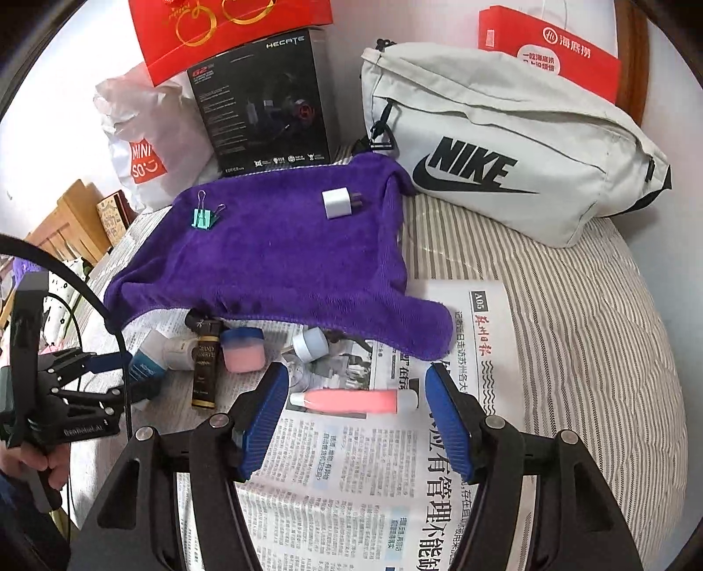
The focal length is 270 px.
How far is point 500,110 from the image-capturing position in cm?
20.5

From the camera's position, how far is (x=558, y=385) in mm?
167

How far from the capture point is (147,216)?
1.345 ft

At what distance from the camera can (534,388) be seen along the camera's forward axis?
17.0cm

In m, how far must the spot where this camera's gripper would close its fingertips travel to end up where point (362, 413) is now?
0.066

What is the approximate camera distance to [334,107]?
0.380 metres

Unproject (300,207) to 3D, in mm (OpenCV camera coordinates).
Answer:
(-73, -115, 323)

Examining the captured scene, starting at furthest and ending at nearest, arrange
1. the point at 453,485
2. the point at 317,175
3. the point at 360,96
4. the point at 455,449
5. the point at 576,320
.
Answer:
the point at 360,96 → the point at 317,175 → the point at 576,320 → the point at 453,485 → the point at 455,449

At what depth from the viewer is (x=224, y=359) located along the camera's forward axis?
19.2cm

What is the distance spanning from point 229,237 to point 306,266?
0.127m

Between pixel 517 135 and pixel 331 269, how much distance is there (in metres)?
0.235

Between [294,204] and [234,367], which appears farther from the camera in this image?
[294,204]

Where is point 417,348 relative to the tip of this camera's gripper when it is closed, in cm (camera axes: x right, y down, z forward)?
(4.3, 0.0, 6.5)

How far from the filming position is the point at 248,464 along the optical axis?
0.063 m

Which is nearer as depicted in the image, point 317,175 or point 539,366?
point 539,366

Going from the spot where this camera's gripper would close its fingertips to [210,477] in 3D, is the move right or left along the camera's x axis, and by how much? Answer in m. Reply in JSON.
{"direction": "left", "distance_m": 0.038}

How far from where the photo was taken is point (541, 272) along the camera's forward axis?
0.771ft

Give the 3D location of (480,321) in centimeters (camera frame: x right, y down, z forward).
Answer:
(9.9, 1.9, 20.3)

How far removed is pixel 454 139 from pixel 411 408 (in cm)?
25.5

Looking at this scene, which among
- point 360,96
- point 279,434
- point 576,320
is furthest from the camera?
point 360,96

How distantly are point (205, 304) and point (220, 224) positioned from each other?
157 mm

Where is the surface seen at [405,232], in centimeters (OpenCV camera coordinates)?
(5.2, -7.3, 28.5)

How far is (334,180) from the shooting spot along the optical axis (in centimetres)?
32.4

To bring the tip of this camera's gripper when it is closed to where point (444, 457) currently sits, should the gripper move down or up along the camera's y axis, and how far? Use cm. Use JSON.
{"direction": "down", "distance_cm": 6.9}

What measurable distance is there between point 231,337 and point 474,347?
0.188 m

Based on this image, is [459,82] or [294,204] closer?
[459,82]

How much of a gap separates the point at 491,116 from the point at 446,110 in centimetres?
4.9
